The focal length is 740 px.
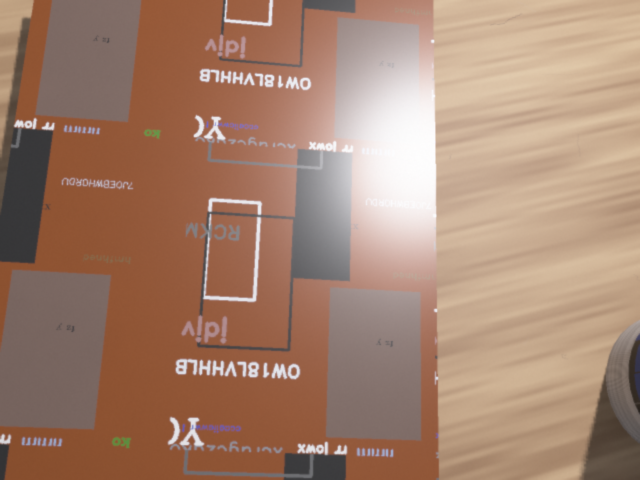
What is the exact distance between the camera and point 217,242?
222 millimetres

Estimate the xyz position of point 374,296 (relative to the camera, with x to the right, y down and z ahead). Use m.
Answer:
(0.016, 0.017, 0.223)

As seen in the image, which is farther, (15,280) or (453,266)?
(453,266)

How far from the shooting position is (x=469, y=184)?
26.6cm

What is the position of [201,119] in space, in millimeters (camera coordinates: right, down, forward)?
(-37, -38, 232)

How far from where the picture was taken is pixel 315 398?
21.3 cm

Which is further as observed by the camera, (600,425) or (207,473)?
(600,425)

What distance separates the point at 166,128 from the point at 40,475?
0.349 feet

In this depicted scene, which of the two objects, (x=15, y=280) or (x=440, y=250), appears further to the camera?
(x=440, y=250)

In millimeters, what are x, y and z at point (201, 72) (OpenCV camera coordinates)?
(-38, -53, 236)

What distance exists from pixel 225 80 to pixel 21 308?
0.093 metres

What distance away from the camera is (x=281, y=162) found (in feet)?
0.759

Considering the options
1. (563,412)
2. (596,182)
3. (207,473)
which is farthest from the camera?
(596,182)

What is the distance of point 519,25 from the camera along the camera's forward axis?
28.7cm

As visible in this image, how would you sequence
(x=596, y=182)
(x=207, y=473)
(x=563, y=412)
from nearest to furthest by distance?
(x=207, y=473) → (x=563, y=412) → (x=596, y=182)

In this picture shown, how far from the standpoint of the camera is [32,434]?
0.202m

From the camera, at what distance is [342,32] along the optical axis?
246mm

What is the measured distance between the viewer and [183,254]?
0.220 meters

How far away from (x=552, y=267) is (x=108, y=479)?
0.162 meters

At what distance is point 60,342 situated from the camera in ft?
0.686

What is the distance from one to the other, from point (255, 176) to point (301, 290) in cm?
3.8

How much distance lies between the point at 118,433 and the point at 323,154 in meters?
0.103

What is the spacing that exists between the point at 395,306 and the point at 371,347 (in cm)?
1.5
